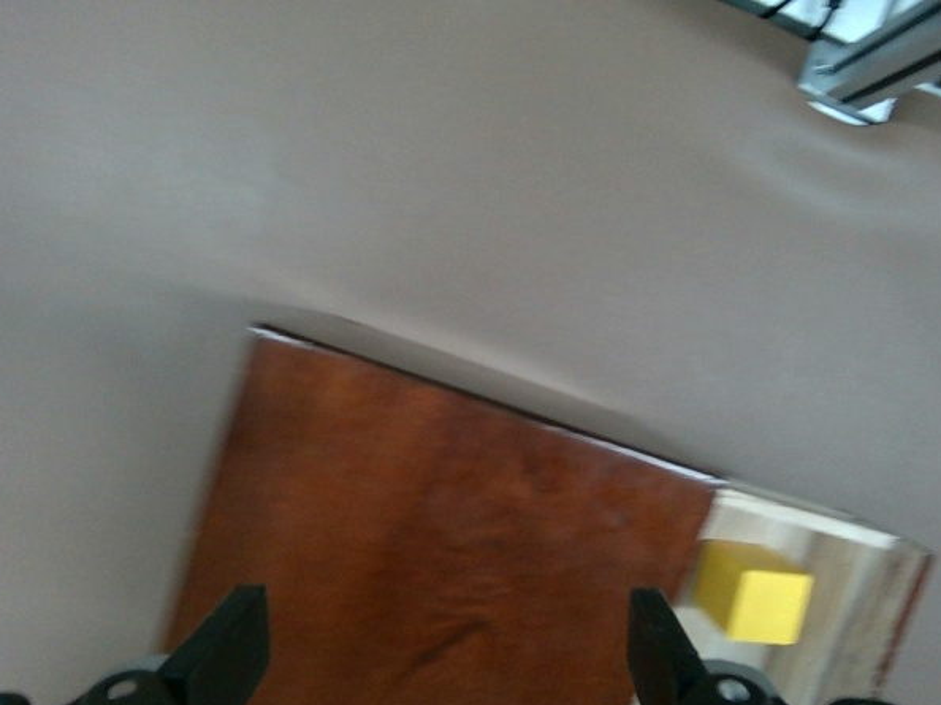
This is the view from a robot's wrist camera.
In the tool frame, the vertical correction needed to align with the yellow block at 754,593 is 9.1 cm down.
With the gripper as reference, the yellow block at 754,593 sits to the right.
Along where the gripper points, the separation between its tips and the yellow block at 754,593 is 22.5 cm.
